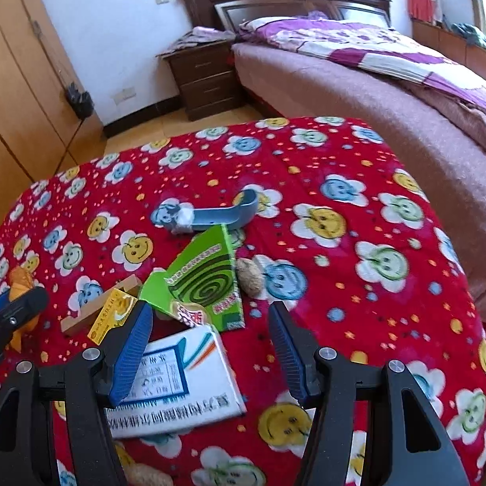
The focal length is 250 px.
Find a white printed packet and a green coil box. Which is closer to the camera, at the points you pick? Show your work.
White printed packet: at (177, 383), depth ≈ 10.3 cm
Green coil box: at (205, 280), depth ≈ 14.8 cm
Comparison: 10.3 < 14.8
Closer: white printed packet
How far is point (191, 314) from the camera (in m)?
0.137
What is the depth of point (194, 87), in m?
1.343
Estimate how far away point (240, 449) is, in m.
0.090
